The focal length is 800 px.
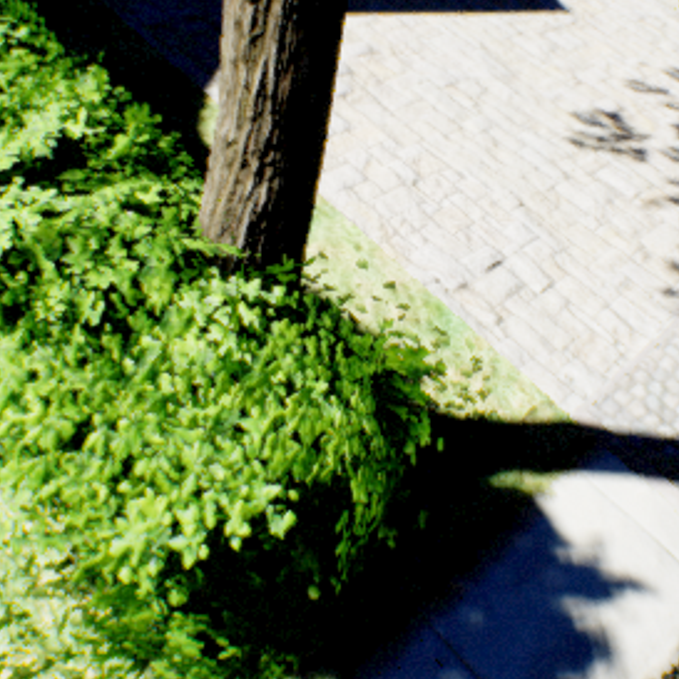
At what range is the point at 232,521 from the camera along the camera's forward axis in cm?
318

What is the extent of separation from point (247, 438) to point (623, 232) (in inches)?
251

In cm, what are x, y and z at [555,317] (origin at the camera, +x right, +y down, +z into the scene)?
(201, -24, 729)

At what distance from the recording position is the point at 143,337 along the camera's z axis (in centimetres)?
345

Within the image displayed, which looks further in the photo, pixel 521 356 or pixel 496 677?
pixel 521 356

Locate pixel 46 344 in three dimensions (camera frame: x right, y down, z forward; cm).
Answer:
(-122, -1, 346)

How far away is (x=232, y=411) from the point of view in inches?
136

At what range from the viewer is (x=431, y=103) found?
9290mm

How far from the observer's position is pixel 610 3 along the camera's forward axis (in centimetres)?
1261

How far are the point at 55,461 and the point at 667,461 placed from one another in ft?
15.9

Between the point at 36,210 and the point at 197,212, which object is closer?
the point at 36,210

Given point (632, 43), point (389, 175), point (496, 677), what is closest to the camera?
point (496, 677)

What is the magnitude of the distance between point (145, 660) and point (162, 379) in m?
2.08

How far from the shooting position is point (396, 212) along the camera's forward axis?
7.81 metres

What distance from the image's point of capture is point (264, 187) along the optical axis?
12.7ft

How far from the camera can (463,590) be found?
17.5 feet

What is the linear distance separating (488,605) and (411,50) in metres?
7.24

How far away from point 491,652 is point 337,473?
2255mm

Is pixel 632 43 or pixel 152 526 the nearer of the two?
pixel 152 526

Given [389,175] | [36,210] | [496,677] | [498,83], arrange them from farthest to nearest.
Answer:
[498,83] > [389,175] > [496,677] > [36,210]

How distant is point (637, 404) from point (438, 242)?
232cm

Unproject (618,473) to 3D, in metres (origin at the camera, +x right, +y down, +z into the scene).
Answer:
(2.13, 0.97, 6.18)

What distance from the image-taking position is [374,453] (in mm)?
3420
